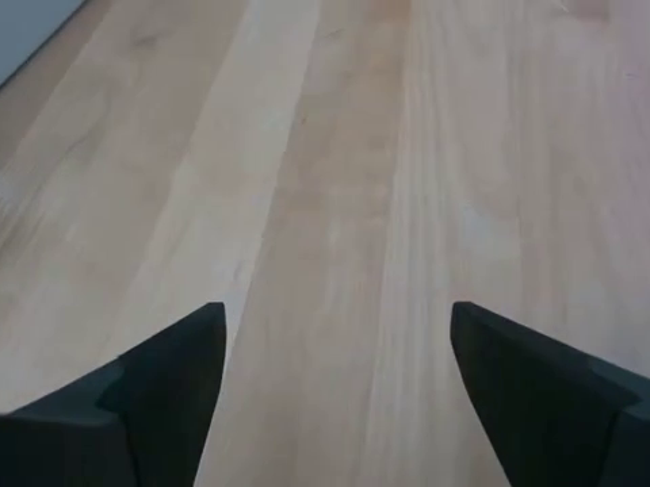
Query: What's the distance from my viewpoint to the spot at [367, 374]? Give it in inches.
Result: 5.5 inches
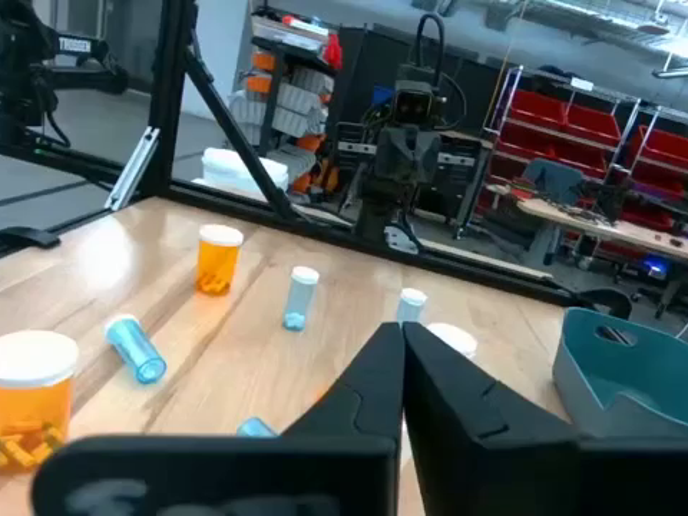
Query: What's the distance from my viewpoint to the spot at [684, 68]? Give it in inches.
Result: 170.8 inches
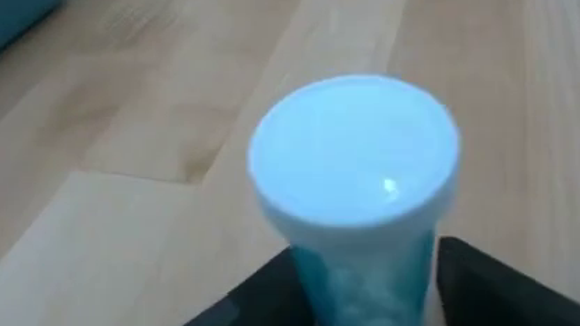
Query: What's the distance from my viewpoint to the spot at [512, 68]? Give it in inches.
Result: 5.3 inches
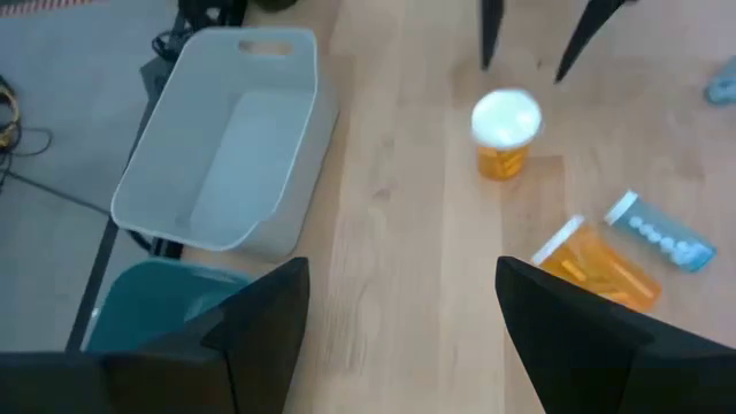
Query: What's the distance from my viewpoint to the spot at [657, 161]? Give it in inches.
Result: 11.0 inches
